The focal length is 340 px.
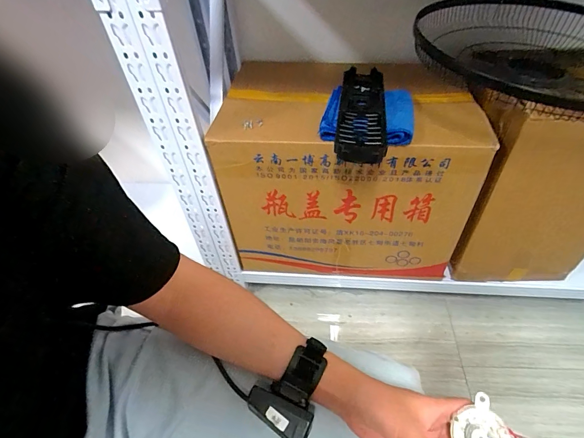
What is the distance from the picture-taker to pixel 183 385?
0.381 meters

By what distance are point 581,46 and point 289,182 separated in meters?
0.727

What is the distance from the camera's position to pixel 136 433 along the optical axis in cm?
36.8

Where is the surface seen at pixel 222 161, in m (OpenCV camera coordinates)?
(-0.149, -0.125, 0.745)

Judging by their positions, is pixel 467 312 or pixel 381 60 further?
pixel 467 312

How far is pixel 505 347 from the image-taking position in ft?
3.162

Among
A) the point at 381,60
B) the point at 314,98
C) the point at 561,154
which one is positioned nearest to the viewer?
the point at 561,154

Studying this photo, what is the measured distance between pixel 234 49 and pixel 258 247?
1.822 ft

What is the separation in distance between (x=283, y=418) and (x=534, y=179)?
67.9 cm

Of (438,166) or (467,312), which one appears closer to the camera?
(438,166)

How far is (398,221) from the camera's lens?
31.40 inches

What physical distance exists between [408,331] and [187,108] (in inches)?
34.14

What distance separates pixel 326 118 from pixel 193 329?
479mm

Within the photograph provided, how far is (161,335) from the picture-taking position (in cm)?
43.0

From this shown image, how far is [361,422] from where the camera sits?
0.337 m

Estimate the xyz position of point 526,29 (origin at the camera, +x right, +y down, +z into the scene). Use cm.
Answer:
(54.4, -44.0, 75.2)

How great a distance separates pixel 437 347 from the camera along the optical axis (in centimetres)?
97.9

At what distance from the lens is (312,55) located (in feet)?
3.333

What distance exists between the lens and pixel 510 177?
695 millimetres

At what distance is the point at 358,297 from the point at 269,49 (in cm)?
82.9

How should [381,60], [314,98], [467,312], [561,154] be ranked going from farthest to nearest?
[467,312], [381,60], [314,98], [561,154]

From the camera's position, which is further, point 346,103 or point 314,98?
point 314,98

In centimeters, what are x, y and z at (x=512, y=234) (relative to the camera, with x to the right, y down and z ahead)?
(54.2, 4.0, 79.9)
